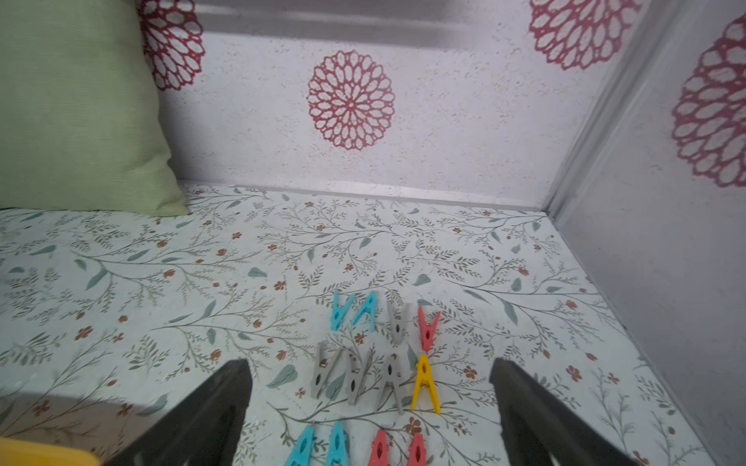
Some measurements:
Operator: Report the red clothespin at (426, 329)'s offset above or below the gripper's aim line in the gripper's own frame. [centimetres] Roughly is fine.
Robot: The TCP, moving up or down in the tool frame to center on the red clothespin at (426, 329), needs to go 17 cm down.
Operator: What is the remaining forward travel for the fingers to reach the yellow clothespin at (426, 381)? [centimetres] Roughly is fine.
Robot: It's 13 cm.
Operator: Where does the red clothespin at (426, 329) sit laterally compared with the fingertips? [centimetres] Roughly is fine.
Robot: About 7 cm to the right, I think.
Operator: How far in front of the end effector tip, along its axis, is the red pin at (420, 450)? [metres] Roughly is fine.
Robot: I'd say 0.07 m.
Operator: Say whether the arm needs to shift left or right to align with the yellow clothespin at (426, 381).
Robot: Easy: right.
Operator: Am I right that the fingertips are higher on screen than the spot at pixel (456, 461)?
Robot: Yes.
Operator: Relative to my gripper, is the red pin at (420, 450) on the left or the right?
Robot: Right, I think.
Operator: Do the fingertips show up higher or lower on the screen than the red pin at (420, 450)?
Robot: In the photo, the fingertips appear higher than the red pin at (420, 450).
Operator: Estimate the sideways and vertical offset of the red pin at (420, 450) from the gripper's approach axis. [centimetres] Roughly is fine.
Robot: The alignment correction needed for the red pin at (420, 450) in the gripper's frame is 5 cm to the right and 20 cm down.
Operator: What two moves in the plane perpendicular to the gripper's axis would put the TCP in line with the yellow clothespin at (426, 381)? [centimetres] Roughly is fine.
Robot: The gripper should go 6 cm to the right and 19 cm down.
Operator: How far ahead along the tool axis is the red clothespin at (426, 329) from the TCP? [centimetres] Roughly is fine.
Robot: About 19 cm, forward only.
